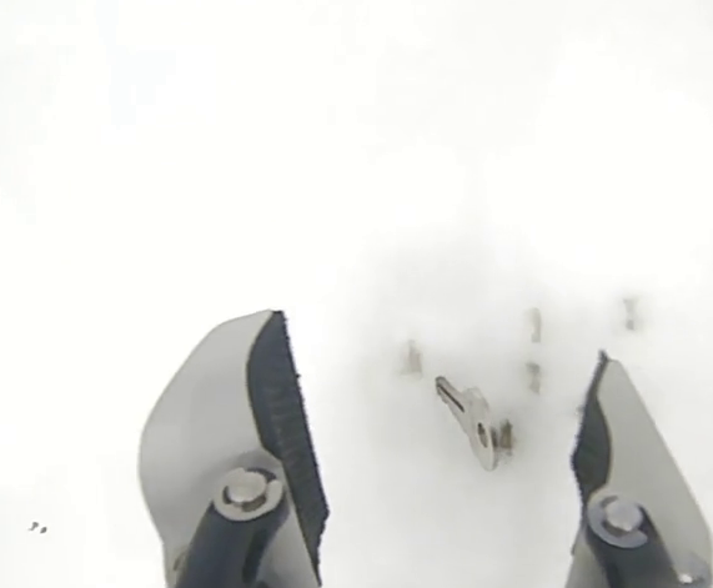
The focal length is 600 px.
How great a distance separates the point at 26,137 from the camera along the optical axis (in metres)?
0.179

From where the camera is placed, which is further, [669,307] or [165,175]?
[165,175]

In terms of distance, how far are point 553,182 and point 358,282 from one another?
2.16 inches

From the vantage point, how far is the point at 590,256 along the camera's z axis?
0.141m

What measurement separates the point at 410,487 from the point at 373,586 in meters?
0.037

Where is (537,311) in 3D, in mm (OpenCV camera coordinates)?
(45, 4, 147)

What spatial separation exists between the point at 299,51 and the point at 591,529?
12.7 cm

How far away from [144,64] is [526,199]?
0.102m

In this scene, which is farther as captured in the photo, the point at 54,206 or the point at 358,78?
the point at 54,206

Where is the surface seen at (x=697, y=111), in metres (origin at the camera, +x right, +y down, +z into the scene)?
(0.077, -0.042, 0.130)

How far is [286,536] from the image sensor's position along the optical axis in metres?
0.087

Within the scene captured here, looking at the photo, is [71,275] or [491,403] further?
[71,275]

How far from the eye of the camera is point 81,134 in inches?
6.85

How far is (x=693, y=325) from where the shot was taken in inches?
5.38

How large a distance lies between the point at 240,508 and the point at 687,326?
113 mm

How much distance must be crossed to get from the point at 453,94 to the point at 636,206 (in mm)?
51

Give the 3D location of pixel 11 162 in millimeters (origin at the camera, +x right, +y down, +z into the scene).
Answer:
(-94, -35, 182)

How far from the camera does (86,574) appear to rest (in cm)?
20.5

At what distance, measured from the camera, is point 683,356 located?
13.8 cm

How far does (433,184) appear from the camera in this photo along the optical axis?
0.491 ft

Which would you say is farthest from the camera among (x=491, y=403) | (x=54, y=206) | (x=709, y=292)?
(x=54, y=206)

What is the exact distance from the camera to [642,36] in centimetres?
13.1

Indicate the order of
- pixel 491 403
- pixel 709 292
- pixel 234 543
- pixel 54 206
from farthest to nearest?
pixel 54 206 → pixel 491 403 → pixel 709 292 → pixel 234 543
